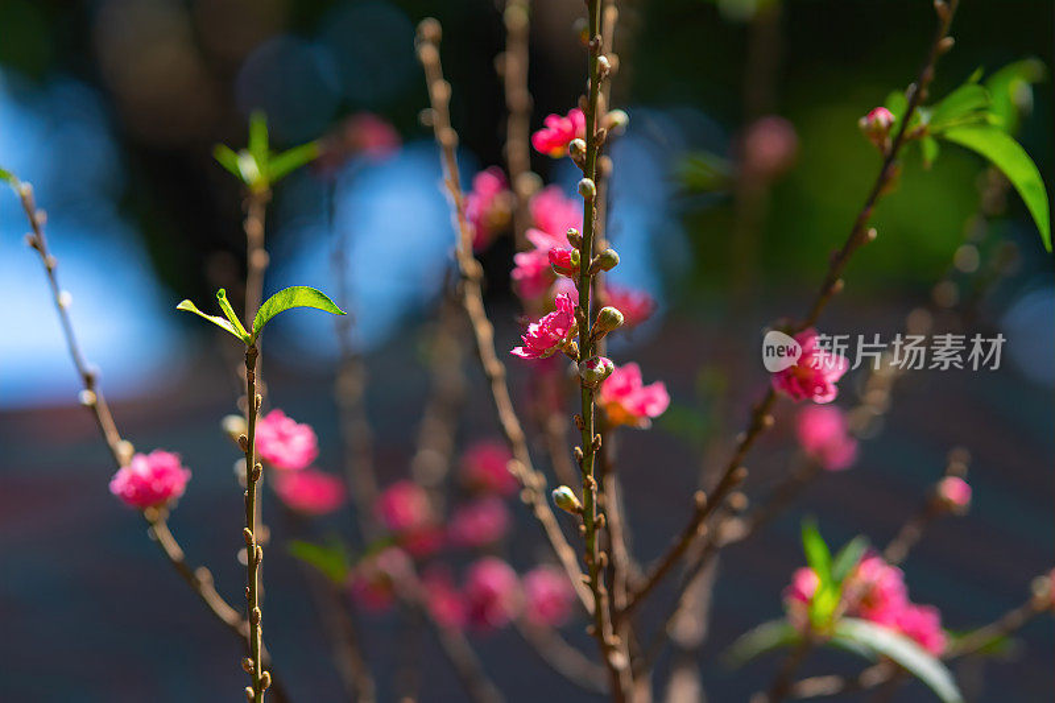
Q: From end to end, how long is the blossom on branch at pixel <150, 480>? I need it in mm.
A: That's around 31 mm.
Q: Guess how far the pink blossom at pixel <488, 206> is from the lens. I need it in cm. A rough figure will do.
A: It's 56 cm away.
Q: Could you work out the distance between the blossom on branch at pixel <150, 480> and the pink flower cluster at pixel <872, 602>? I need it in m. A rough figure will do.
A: That's roughly 0.32 m.
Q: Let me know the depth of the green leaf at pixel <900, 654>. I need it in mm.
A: 484 mm, roughly.
